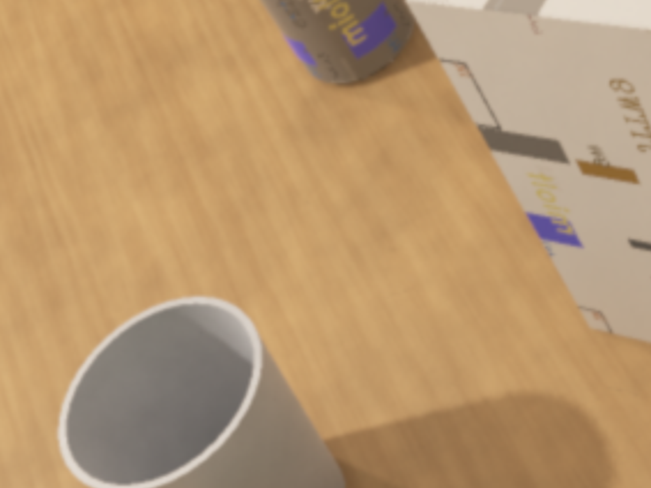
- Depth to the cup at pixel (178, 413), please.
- 25.3in, roughly.
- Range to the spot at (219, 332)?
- 24.3in.
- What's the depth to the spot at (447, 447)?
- Somewhere near 24.9in.
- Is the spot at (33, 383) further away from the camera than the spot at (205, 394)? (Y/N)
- Y
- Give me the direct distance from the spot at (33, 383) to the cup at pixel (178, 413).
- About 6.3in.
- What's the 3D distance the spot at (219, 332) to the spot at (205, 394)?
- It's about 1.6in.
